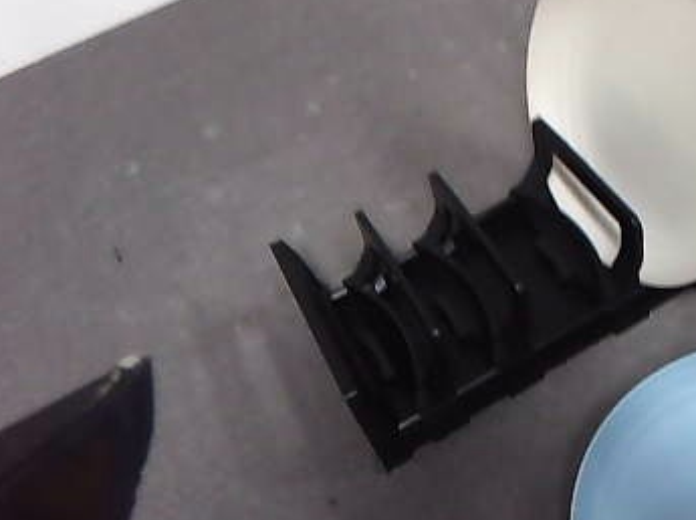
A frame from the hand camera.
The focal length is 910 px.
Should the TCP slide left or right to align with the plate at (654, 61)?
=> Right
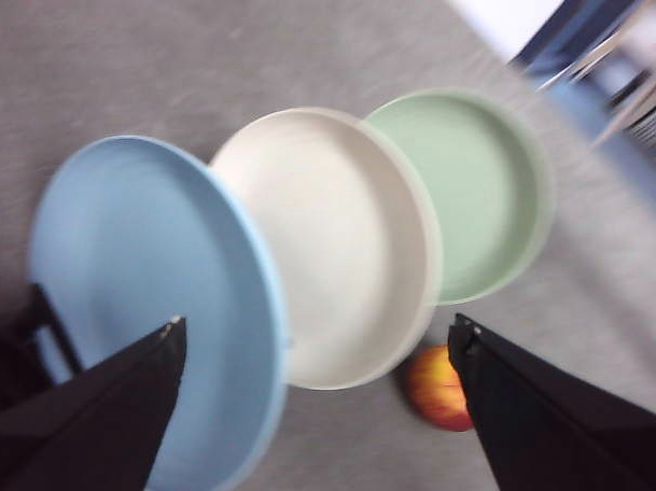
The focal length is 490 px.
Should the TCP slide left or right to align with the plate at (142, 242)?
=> Left
